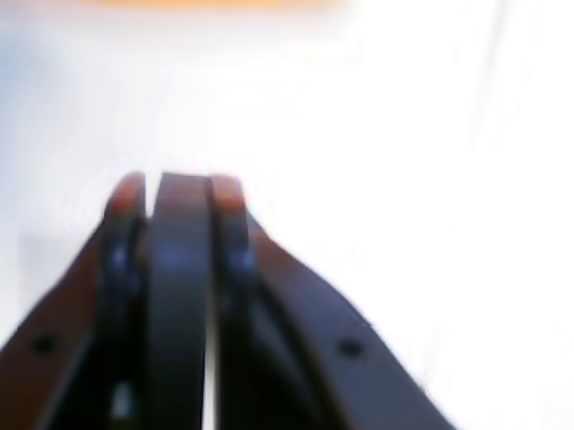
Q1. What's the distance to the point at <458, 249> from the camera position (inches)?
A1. 8.1 in from the camera.

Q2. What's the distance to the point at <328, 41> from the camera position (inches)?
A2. Around 7.3 in.

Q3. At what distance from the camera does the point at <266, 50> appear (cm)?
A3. 18.4 cm, roughly.

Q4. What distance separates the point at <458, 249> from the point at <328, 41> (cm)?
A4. Around 6.5 cm.

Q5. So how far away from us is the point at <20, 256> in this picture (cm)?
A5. It's roughly 18.7 cm from the lens.

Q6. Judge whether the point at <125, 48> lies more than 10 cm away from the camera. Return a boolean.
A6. True

